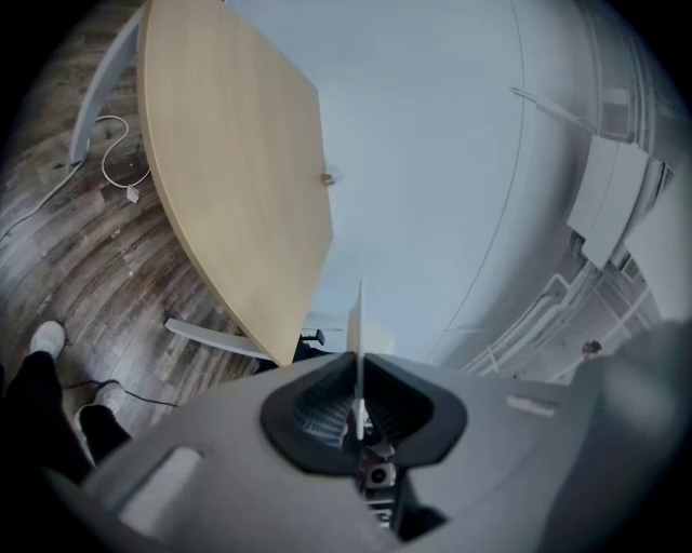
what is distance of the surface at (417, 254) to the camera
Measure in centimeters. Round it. The depth is 131 cm.
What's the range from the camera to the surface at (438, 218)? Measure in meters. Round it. About 1.10 m.
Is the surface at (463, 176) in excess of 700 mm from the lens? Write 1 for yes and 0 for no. 1
